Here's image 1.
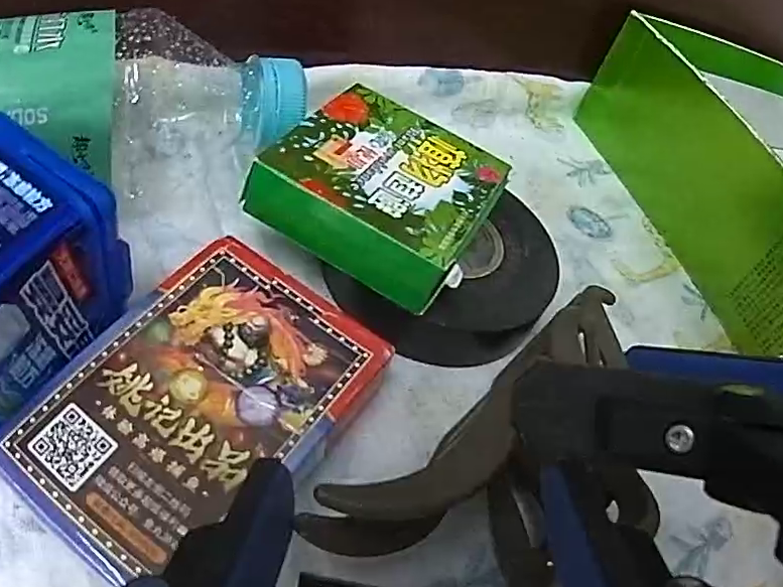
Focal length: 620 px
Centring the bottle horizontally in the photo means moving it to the right.
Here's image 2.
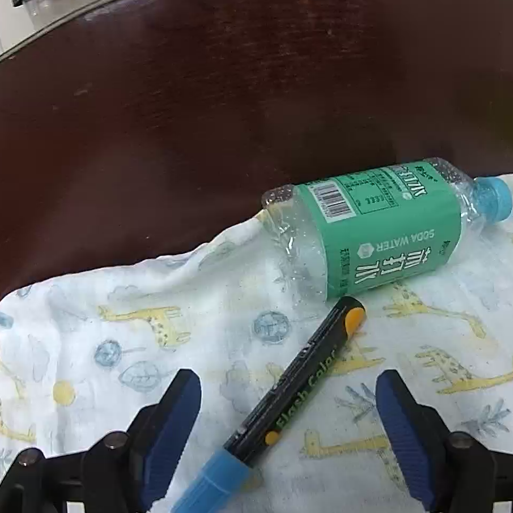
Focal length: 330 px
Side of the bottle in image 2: right.
